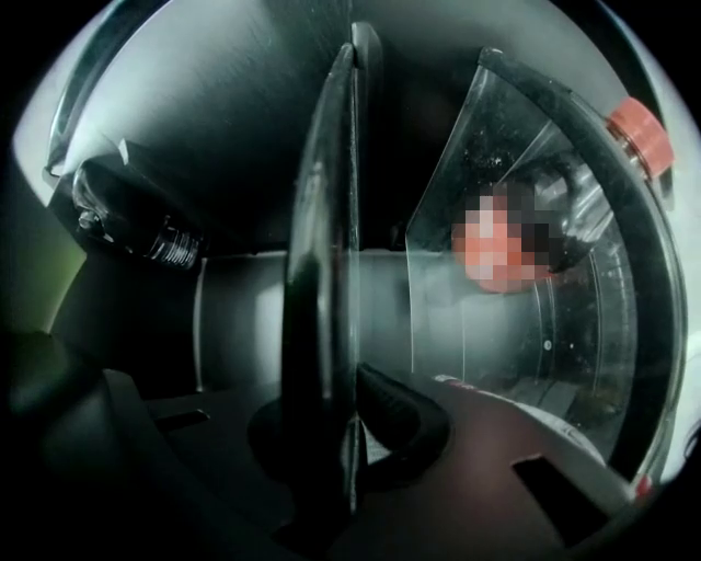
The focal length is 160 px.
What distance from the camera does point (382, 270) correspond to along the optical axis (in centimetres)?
25.5

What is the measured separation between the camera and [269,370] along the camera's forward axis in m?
0.249

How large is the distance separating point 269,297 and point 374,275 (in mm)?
181

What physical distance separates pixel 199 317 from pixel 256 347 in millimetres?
148

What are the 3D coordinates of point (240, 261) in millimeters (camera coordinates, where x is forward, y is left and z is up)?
(280, 213, 40)

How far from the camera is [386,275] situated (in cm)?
25.4

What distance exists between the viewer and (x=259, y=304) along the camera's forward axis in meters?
0.268

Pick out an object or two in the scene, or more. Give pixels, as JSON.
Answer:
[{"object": "clear plastic bin", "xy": [548, 328]}]

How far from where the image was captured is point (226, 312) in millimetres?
264

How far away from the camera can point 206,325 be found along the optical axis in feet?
0.852

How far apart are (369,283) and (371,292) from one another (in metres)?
0.014

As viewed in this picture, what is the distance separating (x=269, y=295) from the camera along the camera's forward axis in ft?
0.889

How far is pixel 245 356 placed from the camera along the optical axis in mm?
253

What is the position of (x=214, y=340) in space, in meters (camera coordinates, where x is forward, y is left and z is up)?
(0.256, 0.267, -0.112)
